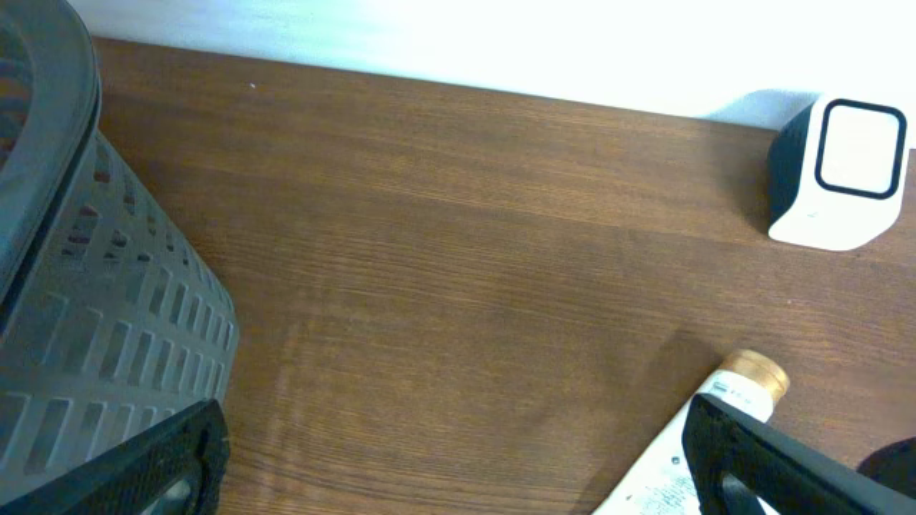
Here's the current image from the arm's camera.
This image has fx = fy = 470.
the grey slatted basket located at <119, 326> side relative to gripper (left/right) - left
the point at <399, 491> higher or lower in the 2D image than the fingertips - lower
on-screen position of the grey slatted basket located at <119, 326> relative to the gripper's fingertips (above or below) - above
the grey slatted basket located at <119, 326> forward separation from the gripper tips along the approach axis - 11 cm
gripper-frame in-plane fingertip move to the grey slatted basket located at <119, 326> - left by 16 cm, down by 5 cm
